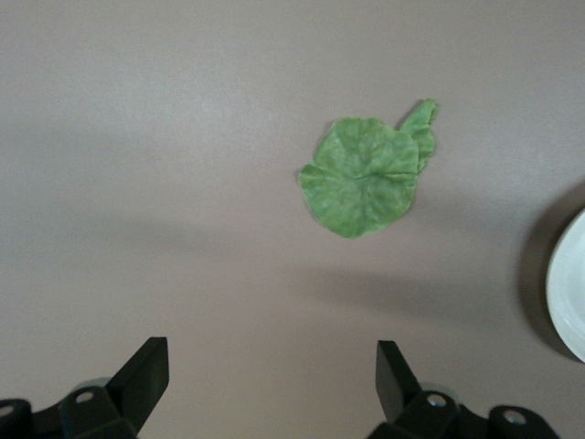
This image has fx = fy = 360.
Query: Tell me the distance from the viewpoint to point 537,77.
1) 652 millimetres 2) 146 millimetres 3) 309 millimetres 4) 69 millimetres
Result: 3) 309 millimetres
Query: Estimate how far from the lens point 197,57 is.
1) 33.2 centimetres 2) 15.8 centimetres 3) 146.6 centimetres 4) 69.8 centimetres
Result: 1) 33.2 centimetres
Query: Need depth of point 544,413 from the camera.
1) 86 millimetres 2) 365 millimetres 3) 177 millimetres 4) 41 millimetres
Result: 2) 365 millimetres
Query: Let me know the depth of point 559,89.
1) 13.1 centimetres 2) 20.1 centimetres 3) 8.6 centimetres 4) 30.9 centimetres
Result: 4) 30.9 centimetres
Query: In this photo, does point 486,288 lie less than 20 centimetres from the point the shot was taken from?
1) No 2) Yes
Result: 1) No
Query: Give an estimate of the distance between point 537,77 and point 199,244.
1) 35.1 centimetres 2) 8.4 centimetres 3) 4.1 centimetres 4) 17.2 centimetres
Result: 1) 35.1 centimetres
